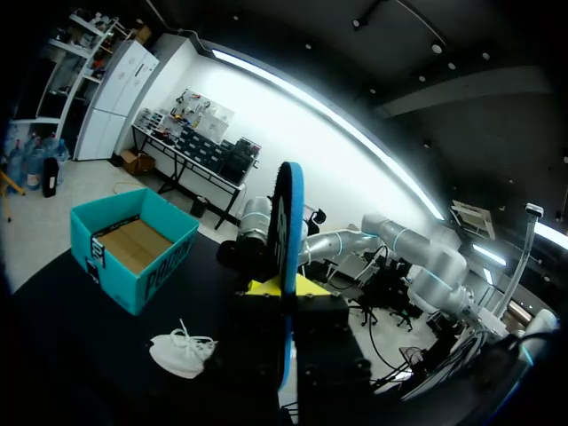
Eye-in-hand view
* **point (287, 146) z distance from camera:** 3.08 meters.
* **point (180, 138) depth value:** 2.48 meters.
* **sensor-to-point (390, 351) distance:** 1.95 meters.
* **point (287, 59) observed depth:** 2.50 meters.
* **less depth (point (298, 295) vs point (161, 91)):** Point (298, 295).
